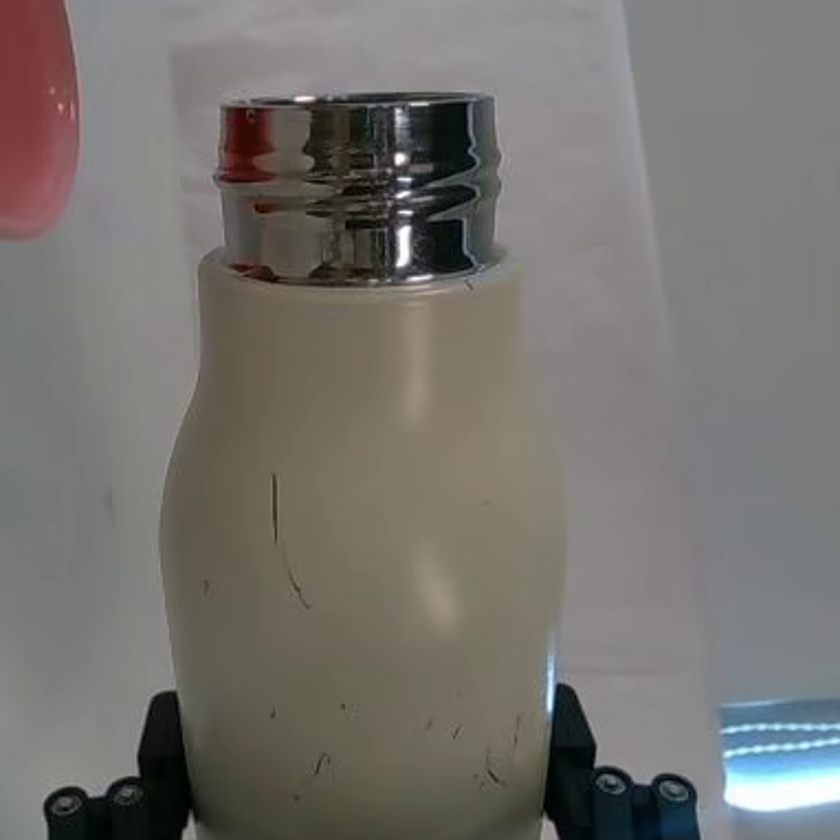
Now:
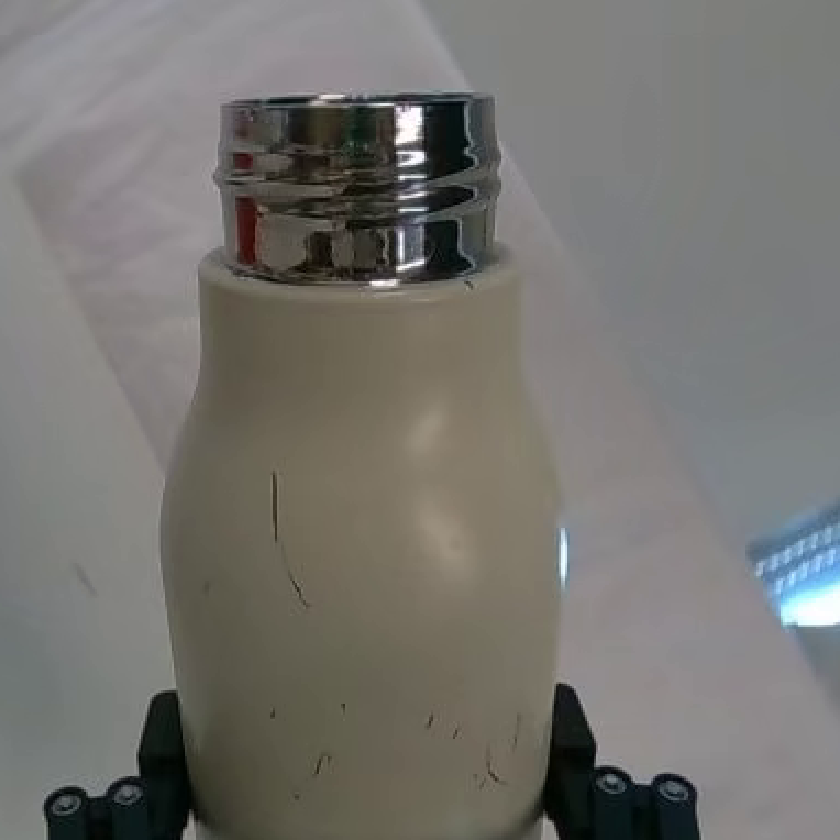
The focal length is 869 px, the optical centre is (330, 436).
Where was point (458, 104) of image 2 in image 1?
on the gripper
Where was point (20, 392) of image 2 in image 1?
[115, 286]
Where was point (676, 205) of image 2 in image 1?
[783, 358]
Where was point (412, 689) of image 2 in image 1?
moved
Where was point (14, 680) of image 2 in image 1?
[28, 599]
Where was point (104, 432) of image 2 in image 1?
[169, 356]
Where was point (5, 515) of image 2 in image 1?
[69, 413]
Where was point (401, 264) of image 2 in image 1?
moved
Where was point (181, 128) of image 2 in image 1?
[352, 82]
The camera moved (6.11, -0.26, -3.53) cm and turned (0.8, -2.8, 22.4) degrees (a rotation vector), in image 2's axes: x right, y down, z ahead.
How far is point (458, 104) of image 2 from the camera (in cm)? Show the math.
Match in image 1: it moves with the camera, so can't triangulate
Depth ≈ 11.5 cm
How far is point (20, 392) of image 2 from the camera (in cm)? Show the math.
Match in image 1: (115, 286)
Lens distortion: small
Without the rotation = (115, 286) rotated by (-0.8, 2.8, -22.4) degrees = (121, 384)
Disparity in x = 121 − 20 = 101 px
Pixels from centre = 121 − 330 = -209 px
Depth = (focal length × move right − pixels from centre × move ahead) ÷ disparity = (869 × 6.11 − (-209) × (-3.53)) ÷ 101 = (5309.59 − 737.77) ÷ 101 = 4571.82 ÷ 101 = 45.3 cm
